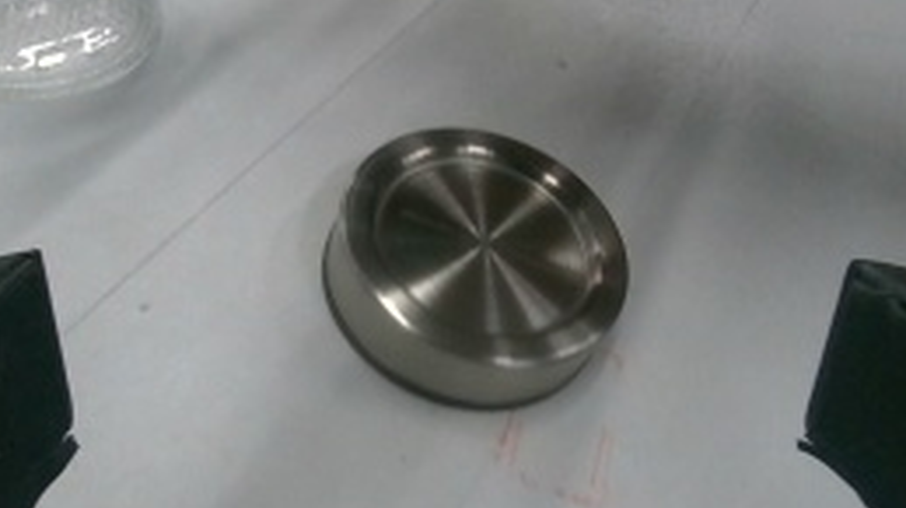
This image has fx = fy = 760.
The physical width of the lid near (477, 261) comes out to 6.9 cm.
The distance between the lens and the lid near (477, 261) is 17.9 cm.
